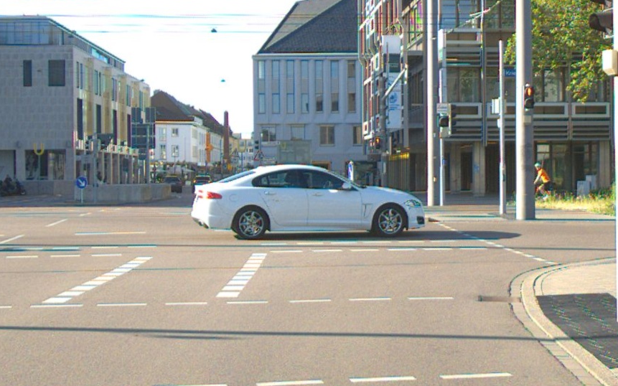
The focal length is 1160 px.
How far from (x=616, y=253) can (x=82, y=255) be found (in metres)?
9.25

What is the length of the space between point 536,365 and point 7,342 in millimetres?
4455

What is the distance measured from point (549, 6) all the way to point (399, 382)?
52523 mm

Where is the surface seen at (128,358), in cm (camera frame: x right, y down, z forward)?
(-142, 125, 929)

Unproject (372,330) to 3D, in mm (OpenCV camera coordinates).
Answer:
(592, 1228, 10868)

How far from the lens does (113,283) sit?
15.2 meters

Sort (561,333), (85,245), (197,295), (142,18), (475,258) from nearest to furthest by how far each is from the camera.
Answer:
1. (561,333)
2. (197,295)
3. (475,258)
4. (85,245)
5. (142,18)

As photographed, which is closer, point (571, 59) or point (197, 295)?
point (197, 295)

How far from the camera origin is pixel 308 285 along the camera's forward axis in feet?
48.8

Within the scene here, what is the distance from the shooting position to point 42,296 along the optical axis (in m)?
13.6

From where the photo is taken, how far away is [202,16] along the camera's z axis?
34208mm

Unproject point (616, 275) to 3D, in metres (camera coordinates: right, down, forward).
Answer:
(4.17, 1.06, 15.50)

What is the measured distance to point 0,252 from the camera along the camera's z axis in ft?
68.8

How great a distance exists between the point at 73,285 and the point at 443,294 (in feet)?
15.7

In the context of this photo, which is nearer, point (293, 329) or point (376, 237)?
point (293, 329)

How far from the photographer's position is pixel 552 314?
39.3 ft

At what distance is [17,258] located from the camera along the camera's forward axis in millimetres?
19455

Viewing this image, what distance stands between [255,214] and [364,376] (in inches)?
603

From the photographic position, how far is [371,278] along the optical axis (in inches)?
612

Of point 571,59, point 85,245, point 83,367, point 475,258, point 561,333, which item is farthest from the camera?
point 571,59

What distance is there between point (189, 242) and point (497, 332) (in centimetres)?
1312

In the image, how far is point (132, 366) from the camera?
8932 mm

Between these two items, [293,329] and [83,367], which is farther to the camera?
[293,329]
